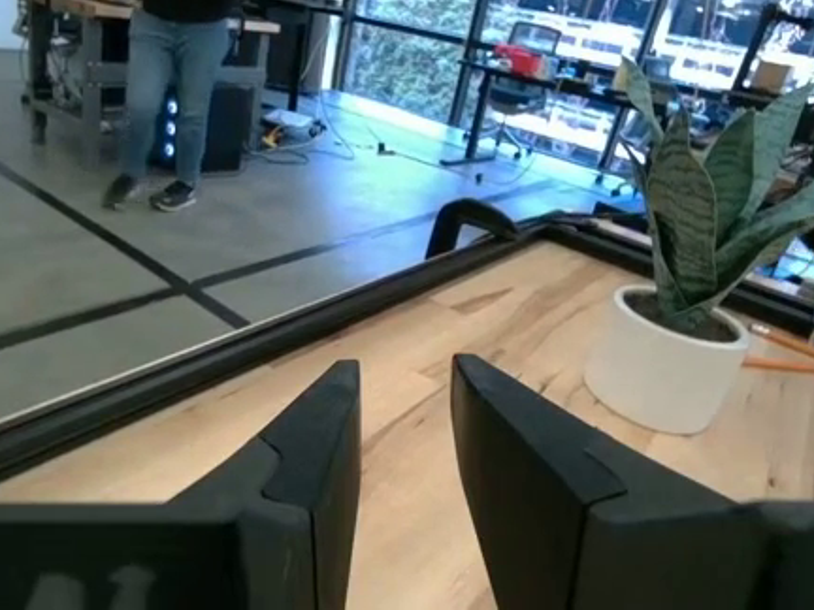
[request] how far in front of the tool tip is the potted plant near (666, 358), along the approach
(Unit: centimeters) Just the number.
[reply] 28.1
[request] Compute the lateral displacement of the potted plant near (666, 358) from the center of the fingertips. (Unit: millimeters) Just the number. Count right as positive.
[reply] 209
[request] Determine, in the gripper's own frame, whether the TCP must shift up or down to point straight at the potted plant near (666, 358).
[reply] down
